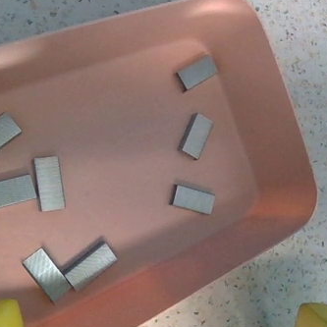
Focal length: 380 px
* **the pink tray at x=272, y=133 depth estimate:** 21.8 centimetres
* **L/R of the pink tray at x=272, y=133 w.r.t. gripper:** right
